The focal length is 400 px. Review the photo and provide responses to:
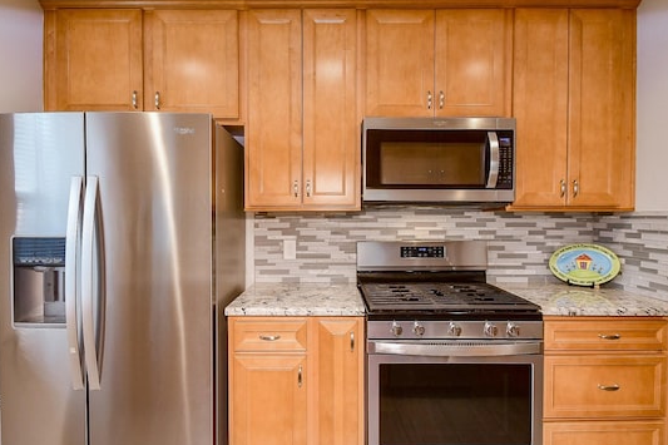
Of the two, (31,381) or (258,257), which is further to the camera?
(258,257)

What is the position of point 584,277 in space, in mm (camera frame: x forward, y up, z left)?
(2340, -314, -1428)

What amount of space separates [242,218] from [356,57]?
42.3 inches

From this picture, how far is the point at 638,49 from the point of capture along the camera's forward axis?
6.97ft

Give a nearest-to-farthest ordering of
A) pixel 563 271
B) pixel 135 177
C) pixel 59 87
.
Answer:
pixel 135 177, pixel 59 87, pixel 563 271

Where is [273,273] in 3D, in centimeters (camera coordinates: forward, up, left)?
(238, -31, 37)

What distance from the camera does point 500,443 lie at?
1.84 metres

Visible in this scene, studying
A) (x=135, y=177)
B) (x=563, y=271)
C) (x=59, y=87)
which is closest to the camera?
(x=135, y=177)

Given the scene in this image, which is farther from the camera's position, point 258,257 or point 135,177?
point 258,257

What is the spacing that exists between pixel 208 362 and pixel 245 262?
2.60 feet

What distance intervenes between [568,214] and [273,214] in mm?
1785

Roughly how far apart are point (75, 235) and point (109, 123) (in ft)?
1.50

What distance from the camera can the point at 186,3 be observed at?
1.99 meters

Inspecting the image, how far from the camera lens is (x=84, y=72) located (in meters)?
1.99

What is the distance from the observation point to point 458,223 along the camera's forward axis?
2439 millimetres

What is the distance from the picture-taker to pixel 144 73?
2.02m

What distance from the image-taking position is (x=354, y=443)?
5.97 ft

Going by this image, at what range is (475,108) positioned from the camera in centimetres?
211

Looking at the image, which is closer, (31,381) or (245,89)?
(31,381)

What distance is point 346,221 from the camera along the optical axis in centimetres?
241

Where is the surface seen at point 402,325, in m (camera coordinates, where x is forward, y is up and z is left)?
(1.79, -0.46, -0.30)

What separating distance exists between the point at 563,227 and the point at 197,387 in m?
2.23

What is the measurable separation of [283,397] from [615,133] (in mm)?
2160
